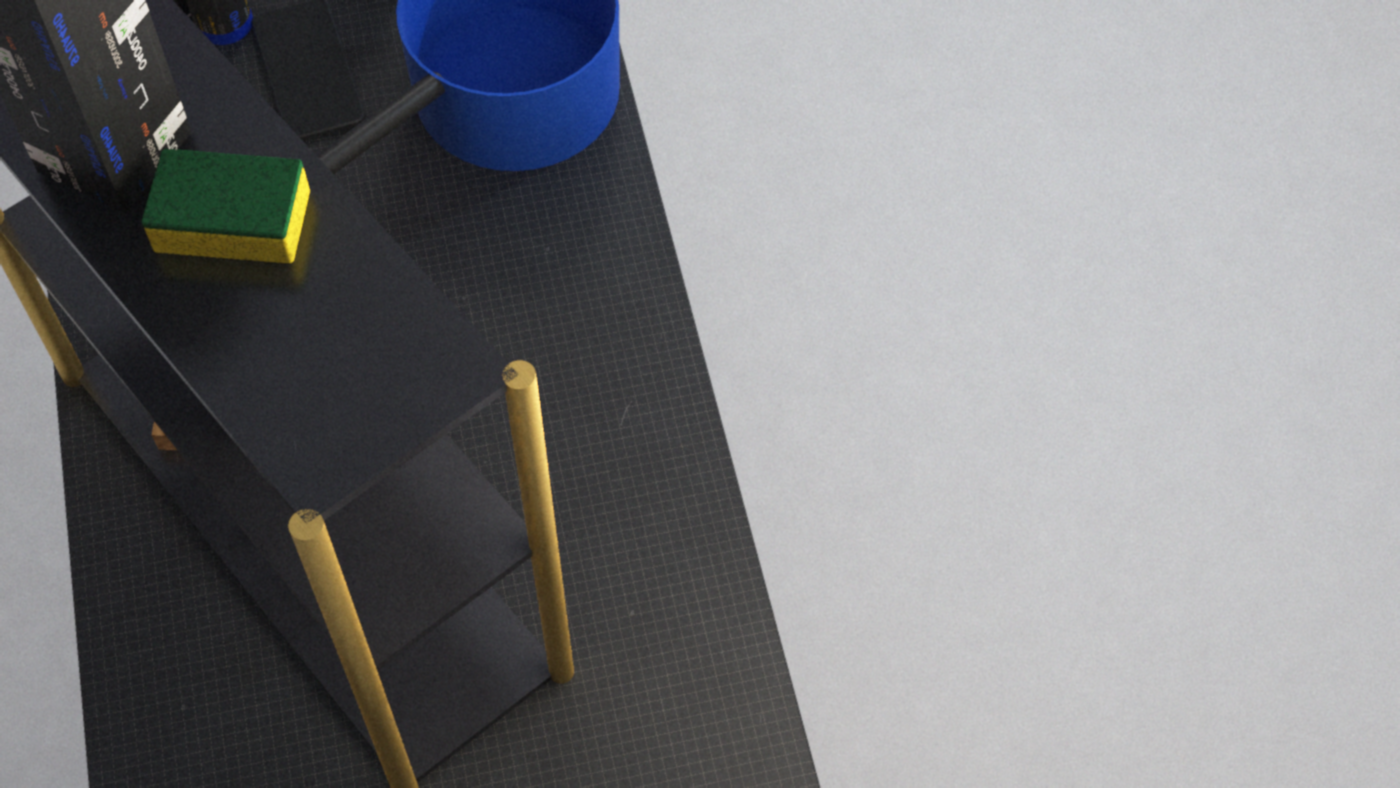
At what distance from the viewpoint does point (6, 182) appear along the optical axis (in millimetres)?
2852

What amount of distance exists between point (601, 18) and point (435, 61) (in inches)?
6.48

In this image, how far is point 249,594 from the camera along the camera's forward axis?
1.639 metres

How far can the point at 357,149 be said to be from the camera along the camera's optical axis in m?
1.709

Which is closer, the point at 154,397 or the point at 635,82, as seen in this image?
the point at 154,397

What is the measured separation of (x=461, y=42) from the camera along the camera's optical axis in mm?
1926

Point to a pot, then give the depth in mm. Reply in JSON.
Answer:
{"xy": [501, 64], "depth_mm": 1913}

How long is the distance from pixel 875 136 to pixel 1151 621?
820 mm

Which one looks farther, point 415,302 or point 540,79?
point 540,79

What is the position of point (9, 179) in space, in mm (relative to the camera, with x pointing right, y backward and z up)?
(-982, -2855, 305)

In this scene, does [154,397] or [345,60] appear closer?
[154,397]

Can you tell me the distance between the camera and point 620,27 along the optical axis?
9.838 ft

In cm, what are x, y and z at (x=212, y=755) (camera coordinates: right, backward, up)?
(-38.3, -157.7, -28.4)

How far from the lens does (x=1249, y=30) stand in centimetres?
300.4

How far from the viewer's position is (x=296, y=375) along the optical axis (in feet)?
3.931

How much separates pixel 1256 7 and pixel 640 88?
940 millimetres

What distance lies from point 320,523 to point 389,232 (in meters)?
0.710

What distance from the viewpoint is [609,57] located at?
1805 mm
